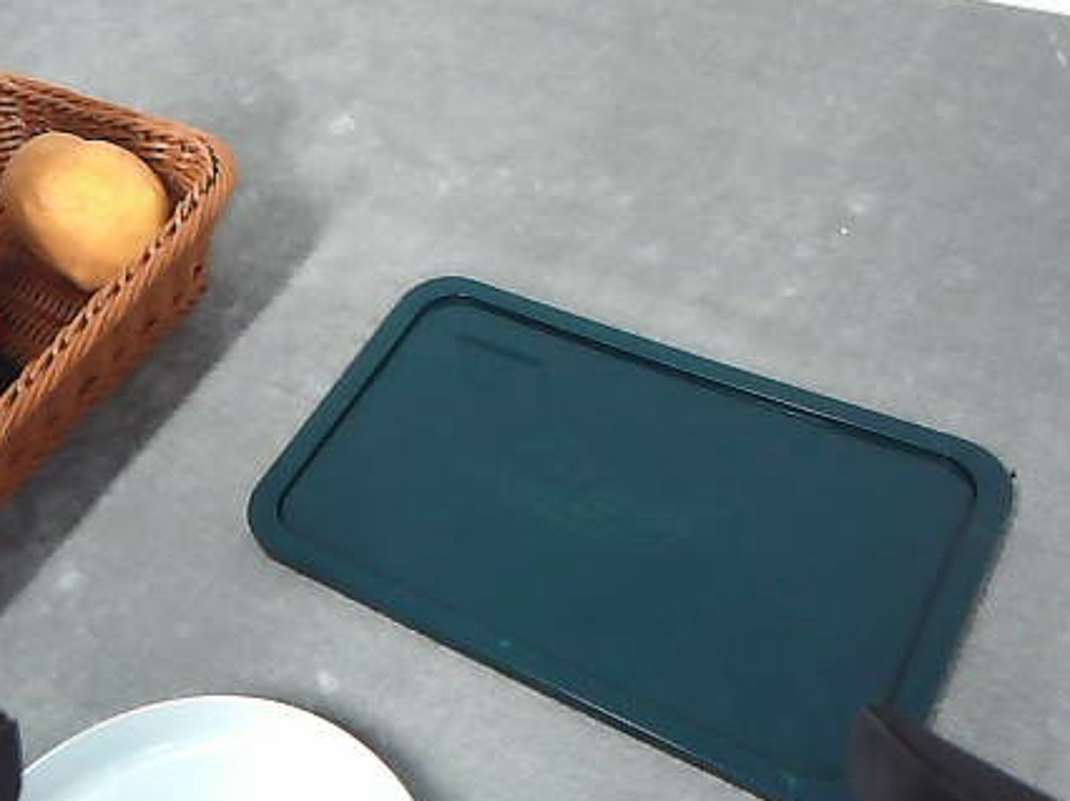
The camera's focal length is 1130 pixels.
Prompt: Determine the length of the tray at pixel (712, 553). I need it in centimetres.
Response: roughly 26.9 cm

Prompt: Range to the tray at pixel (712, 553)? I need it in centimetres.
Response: roughly 43.1 cm

